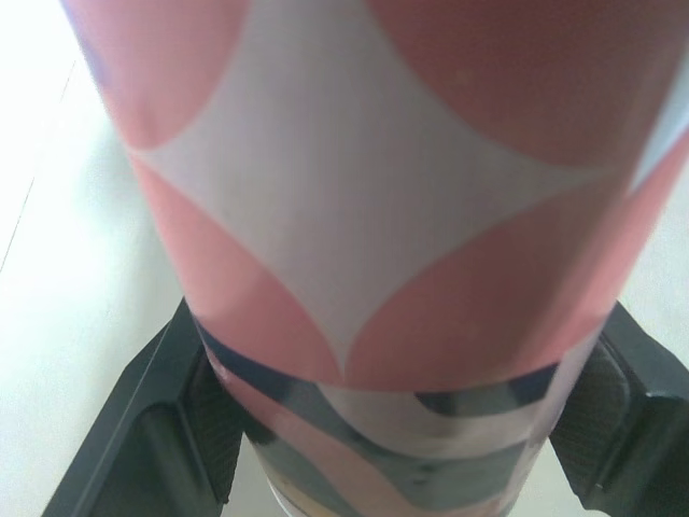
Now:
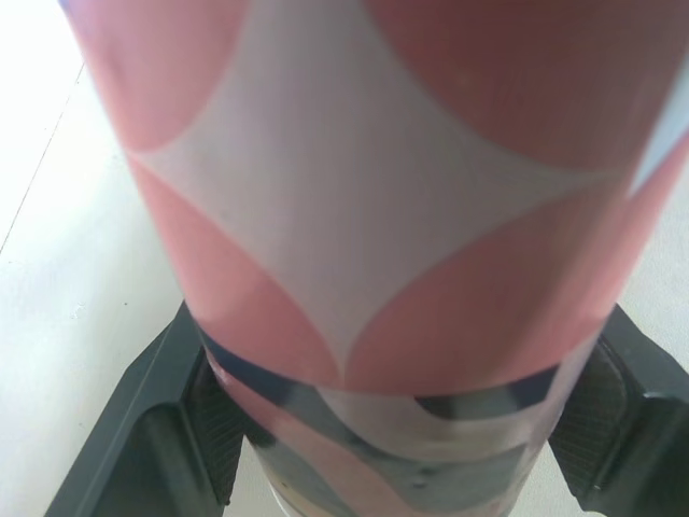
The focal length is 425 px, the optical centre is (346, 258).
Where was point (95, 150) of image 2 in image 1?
[88, 158]
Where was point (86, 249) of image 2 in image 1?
[87, 234]
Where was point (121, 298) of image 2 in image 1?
[119, 265]
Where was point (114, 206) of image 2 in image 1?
[108, 196]
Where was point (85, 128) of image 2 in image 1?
[79, 143]
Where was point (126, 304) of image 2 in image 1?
[124, 268]
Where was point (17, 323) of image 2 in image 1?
[32, 302]
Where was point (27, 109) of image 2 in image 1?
[29, 139]
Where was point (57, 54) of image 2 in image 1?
[51, 93]
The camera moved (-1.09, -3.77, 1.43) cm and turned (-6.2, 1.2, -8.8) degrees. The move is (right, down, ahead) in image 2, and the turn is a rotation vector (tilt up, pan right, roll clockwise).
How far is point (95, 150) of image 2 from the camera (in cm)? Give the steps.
In image 1: (88, 158)
Lens distortion: small
With the camera's turn undone = (88, 158) rotated by (6.2, -1.2, 8.8) degrees = (89, 65)
Disparity in y = 65 - 150 = -85 px
Pixels from centre = 65 - 258 = -193 px
Depth = (focal length · move down - pixels from centre · move ahead) / disparity = (425 · (-3.77) - (-193) · 1.43) / (-85) = (-1602.25 - (-275.99)) / (-85) = -1326.26 / (-85) = 15.6 cm
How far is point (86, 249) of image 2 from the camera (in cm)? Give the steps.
In image 1: (87, 234)
Lens distortion: small
With the camera's turn undone = (87, 234) rotated by (6.2, -1.2, 8.8) degrees = (81, 145)
Disparity in y = 145 - 249 = -104 px
Pixels from centre = 145 - 258 = -113 px
Depth = (focal length · move down - pixels from centre · move ahead) / disparity = (425 · (-3.77) - (-113) · 1.43) / (-104) = (-1602.25 - (-161.59)) / (-104) = -1440.66 / (-104) = 13.9 cm
